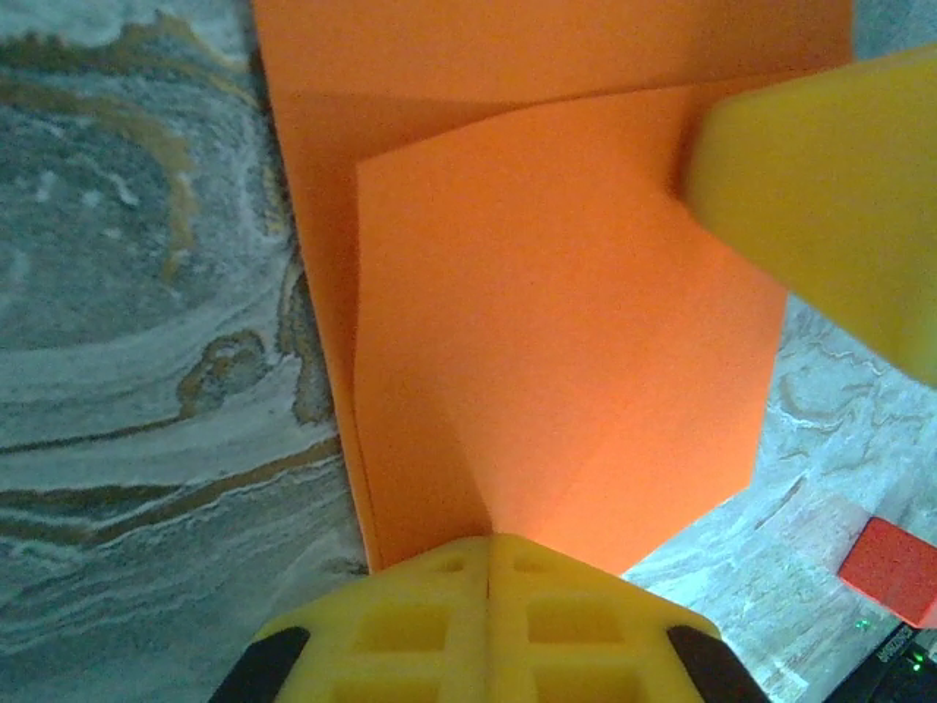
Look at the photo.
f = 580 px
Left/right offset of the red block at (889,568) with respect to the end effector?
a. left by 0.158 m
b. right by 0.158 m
b
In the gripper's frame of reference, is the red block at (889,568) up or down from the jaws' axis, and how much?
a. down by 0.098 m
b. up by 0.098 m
a
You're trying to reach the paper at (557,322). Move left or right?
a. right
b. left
a
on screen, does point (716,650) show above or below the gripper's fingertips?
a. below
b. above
a
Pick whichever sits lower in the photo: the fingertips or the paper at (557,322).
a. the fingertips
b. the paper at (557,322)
a
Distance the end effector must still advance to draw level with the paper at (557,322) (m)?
0.006 m
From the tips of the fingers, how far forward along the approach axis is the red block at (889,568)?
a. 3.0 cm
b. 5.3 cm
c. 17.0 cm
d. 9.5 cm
d
